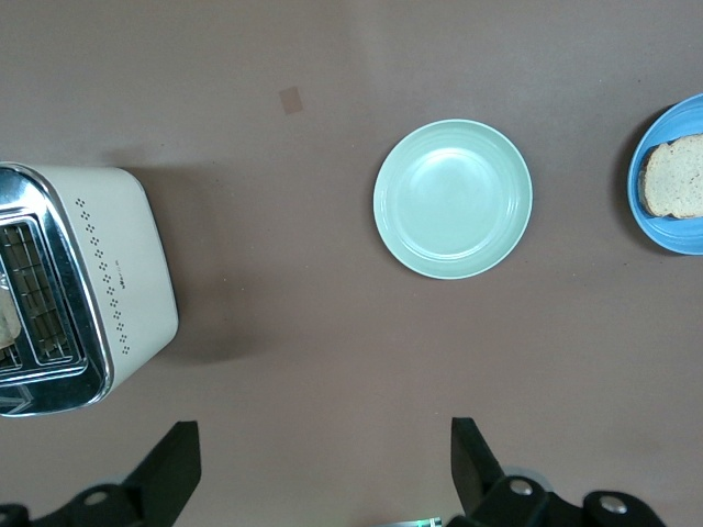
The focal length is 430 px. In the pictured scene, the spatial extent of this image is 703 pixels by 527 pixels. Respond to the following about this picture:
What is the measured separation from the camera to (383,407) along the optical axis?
2.027 feet

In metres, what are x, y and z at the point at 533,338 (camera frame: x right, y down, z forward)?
(0.249, 0.098, 0.591)

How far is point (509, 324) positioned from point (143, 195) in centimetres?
51.4

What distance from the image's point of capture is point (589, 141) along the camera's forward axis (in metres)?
0.536

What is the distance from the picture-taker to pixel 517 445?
0.626m

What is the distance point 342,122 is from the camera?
53.7 centimetres

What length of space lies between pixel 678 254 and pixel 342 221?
1.476 ft

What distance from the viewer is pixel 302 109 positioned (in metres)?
0.535

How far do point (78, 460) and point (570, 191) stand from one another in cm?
81.2

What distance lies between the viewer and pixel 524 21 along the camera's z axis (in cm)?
50.9

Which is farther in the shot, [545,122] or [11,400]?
[545,122]

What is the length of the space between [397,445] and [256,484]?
0.740 ft

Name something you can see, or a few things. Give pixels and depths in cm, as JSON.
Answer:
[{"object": "blue plate", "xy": [659, 233], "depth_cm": 54.3}, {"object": "pale green plate", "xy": [453, 198], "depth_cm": 54.7}, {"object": "toaster", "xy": [115, 286], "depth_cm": 44.5}]

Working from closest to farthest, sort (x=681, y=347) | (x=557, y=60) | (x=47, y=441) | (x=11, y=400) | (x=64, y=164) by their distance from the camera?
1. (x=11, y=400)
2. (x=557, y=60)
3. (x=64, y=164)
4. (x=681, y=347)
5. (x=47, y=441)

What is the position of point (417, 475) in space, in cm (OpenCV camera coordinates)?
(9.5, 31.4, 64.0)

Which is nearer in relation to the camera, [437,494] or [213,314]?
[213,314]

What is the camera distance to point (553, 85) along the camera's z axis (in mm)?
523

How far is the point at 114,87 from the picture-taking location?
53.3cm
